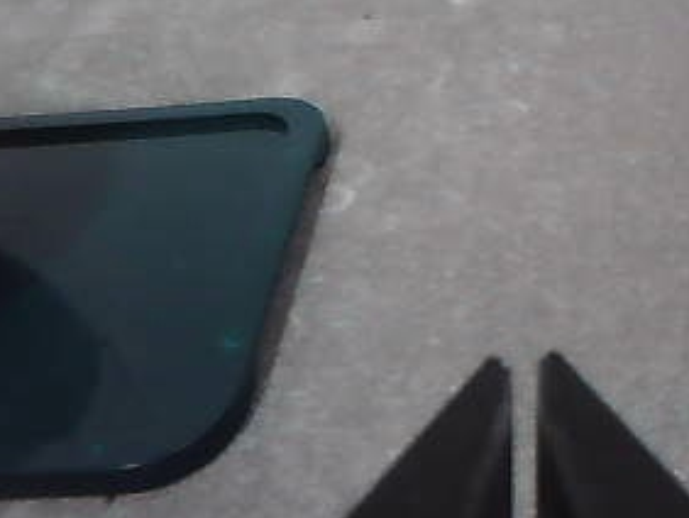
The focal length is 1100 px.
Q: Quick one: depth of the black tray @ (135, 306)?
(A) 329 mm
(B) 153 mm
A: A
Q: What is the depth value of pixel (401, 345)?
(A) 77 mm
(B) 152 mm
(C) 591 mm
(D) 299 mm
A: D
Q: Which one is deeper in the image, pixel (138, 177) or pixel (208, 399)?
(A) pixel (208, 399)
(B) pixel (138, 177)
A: B
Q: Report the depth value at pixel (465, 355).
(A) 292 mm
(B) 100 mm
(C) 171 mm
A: A
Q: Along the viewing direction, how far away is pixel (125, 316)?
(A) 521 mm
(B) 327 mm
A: B
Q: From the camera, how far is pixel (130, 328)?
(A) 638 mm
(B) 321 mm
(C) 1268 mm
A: B
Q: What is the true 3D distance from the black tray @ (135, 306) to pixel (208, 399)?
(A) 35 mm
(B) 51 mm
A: B
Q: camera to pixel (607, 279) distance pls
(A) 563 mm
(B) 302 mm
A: B
